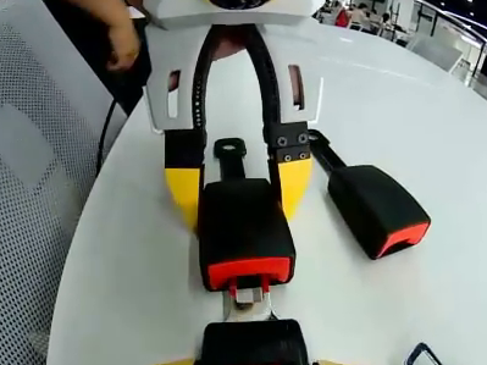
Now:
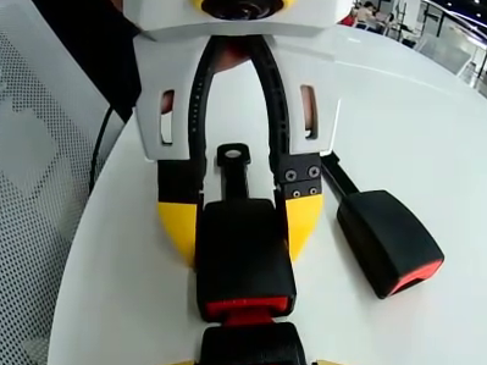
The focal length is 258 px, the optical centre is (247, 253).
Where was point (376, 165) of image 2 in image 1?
[364, 147]
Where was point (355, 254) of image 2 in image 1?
[346, 221]
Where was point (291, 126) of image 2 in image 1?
[281, 99]
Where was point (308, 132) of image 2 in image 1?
[296, 105]
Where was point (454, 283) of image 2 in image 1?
[445, 250]
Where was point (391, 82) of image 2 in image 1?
[379, 75]
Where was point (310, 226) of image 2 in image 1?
[302, 187]
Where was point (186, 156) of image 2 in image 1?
[190, 126]
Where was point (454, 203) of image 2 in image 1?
[441, 180]
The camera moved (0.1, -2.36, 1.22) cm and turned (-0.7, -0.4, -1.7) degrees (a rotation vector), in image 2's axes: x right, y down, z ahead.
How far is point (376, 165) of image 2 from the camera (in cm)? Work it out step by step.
In image 1: (364, 147)
Lens distortion: too large to triangulate
Depth by eye ≈ 22.1 cm
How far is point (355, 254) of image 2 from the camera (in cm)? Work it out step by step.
In image 1: (346, 221)
Lens distortion: too large to triangulate
Depth by eye ≈ 16.4 cm
